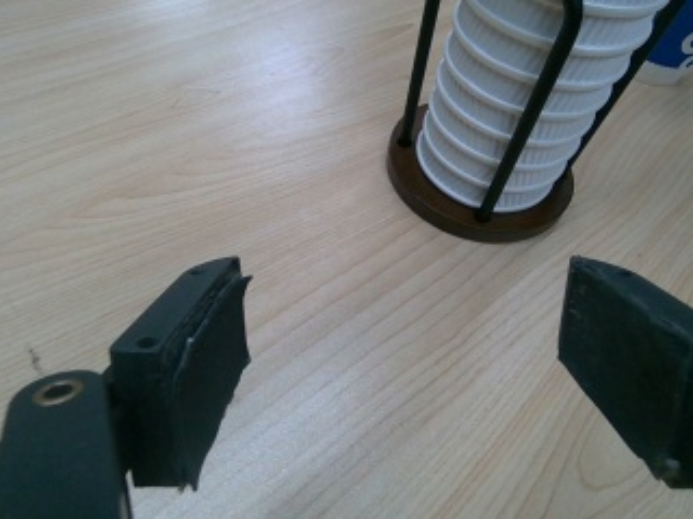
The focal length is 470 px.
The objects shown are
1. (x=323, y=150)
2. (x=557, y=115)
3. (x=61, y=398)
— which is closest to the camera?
(x=61, y=398)

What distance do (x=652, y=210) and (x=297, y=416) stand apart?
23.8 cm

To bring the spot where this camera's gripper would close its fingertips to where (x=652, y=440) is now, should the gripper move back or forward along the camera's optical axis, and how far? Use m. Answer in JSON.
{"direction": "back", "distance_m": 0.040}

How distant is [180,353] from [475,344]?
16.4 centimetres

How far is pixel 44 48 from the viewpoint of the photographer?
0.302m

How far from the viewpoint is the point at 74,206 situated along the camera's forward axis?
232 mm

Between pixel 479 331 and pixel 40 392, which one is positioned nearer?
pixel 40 392

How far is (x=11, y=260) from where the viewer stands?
211 millimetres

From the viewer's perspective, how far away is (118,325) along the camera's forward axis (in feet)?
0.652

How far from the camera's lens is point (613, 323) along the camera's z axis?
82mm

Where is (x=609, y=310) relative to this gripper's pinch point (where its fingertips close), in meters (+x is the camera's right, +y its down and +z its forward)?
(0.036, 0.002, -0.030)

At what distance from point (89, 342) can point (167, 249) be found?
53mm

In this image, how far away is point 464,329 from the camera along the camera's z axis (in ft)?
0.704

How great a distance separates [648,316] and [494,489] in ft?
0.424

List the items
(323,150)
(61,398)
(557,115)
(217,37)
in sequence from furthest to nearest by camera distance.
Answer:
(217,37) > (323,150) > (557,115) > (61,398)

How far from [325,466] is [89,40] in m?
0.309

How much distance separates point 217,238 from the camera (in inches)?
9.04

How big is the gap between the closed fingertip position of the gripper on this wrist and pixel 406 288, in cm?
11.2

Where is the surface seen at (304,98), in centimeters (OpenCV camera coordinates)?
(-2.7, -10.3, 30.0)

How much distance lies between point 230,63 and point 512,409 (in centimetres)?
26.9

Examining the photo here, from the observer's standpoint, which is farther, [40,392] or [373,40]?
[373,40]

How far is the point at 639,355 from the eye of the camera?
0.076 m

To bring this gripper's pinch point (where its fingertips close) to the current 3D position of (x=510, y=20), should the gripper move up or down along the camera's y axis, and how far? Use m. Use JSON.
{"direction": "up", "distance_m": 0.096}

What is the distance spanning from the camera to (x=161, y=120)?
274mm

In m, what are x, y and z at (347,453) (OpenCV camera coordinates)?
(0.000, 0.074, 0.179)

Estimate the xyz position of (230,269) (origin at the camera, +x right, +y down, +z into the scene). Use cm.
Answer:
(-2.3, 0.2, 9.5)
